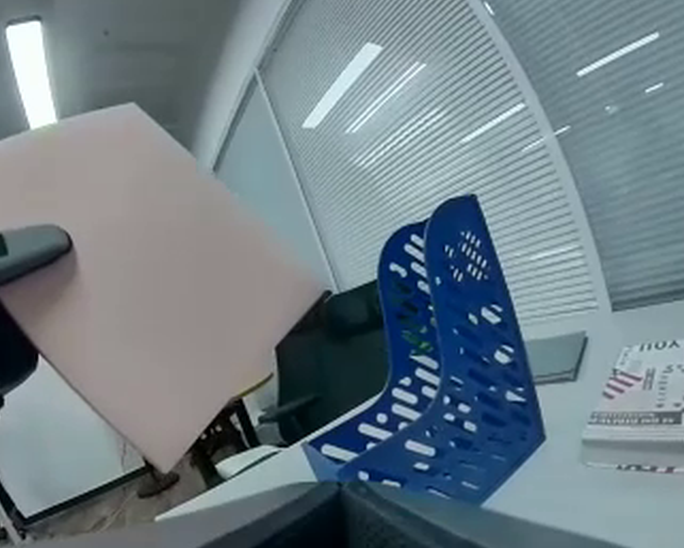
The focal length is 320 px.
Q: If I drew a straight line from the folder at pixel (128,263) to the spot at pixel (510,218), how long would it be?
A: 88.7 cm
Q: Estimate the extra distance from the camera to the file holder at pixel (450,346) compared with the folder at pixel (128,263).
A: 4.3 cm
Q: The file holder at pixel (450,346) to the spot at pixel (316,261), how far?
A: 140.1 cm
Q: What is the direct line distance between the spot at pixel (188,401) and the spot at pixel (318,237)?
A: 139.9 cm
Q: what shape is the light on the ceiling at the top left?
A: it's a long, narrow rectangle.
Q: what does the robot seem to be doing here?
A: putting a file in a holder
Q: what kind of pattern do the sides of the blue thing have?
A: they're covered in cut-out holes, mostly slanted rounded slots.
